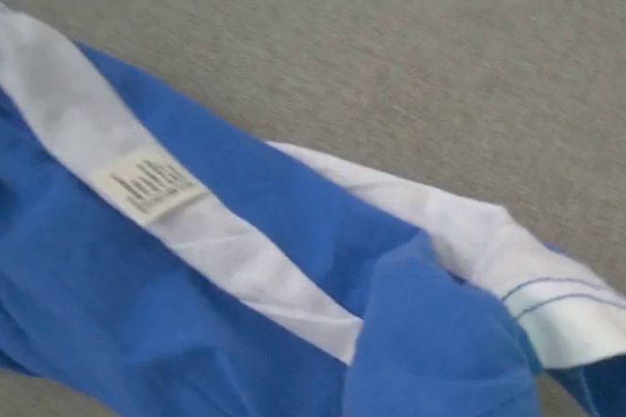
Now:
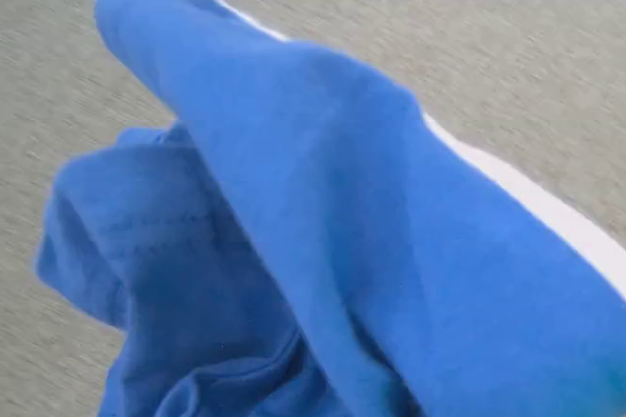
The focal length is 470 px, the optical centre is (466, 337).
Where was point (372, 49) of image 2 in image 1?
out of view
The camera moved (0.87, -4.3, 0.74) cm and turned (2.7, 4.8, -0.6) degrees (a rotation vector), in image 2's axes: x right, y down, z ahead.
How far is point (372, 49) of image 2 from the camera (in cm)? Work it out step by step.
In image 1: out of view, so can't triangulate
Estimated depth: about 22.9 cm
